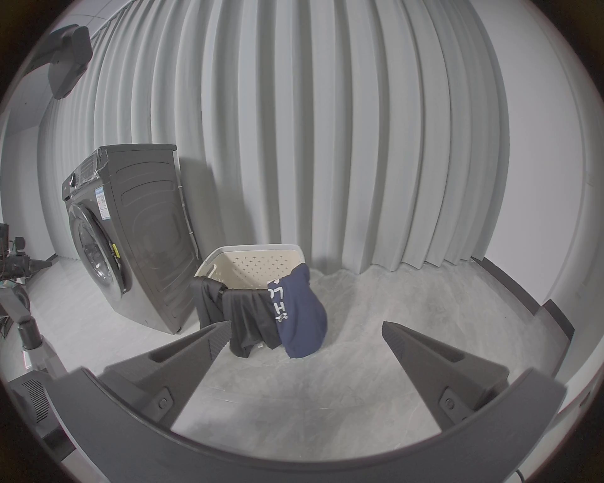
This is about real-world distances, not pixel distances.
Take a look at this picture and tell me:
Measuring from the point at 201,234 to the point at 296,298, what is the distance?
2.584 feet

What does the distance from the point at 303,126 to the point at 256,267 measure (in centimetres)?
70.6

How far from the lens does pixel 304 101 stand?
0.64 metres

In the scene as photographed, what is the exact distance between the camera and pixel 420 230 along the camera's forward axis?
3.065ft

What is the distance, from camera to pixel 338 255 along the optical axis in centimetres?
102.1

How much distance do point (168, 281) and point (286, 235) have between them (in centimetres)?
66.1

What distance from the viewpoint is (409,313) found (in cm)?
72.2

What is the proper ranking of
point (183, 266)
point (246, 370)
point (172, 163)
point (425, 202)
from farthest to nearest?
point (425, 202), point (183, 266), point (172, 163), point (246, 370)

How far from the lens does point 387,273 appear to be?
104.6cm

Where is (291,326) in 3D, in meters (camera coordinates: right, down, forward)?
(-0.033, 0.263, 0.470)

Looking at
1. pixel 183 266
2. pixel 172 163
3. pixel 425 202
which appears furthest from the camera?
pixel 425 202

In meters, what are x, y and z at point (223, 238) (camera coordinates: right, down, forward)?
(-0.475, -0.020, 0.931)

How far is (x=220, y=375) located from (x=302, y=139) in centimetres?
108.1

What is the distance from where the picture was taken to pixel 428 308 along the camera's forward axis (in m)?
0.73

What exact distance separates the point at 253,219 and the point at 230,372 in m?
0.77

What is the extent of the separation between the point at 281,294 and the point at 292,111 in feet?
2.54

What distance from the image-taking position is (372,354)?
55.6cm

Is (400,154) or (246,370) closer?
(246,370)

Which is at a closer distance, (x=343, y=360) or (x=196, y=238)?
(x=343, y=360)

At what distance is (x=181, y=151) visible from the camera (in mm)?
686

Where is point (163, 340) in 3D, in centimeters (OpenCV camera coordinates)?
(-67.3, 48.0, 56.5)

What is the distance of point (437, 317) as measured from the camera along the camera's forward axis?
66.6cm

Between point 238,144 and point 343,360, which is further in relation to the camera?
point 238,144
